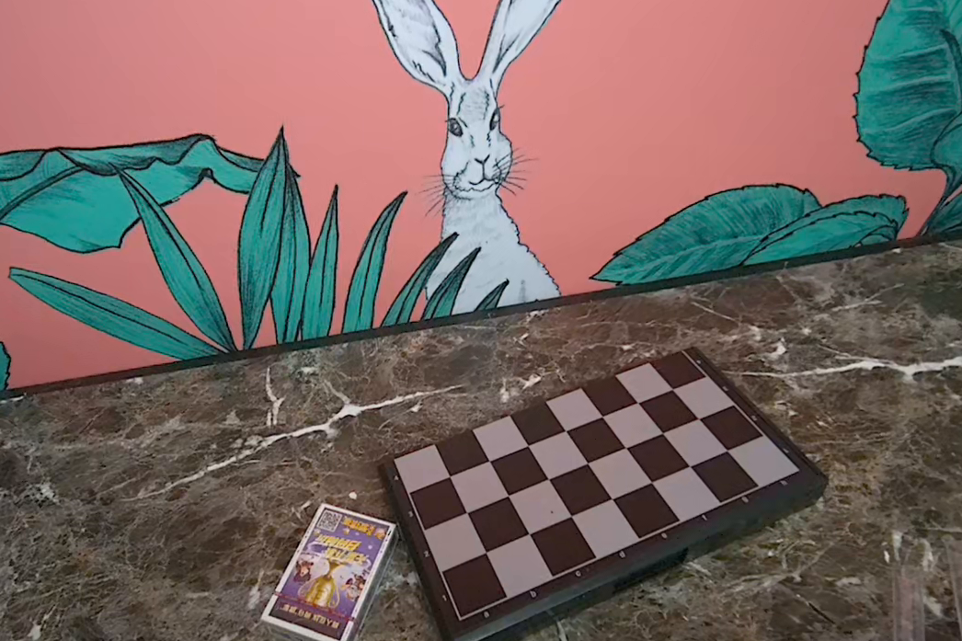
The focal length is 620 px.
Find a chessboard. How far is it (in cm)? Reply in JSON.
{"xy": [554, 504], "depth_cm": 42.4}
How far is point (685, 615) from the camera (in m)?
0.396
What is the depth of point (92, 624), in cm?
42.3
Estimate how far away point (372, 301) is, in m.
0.622
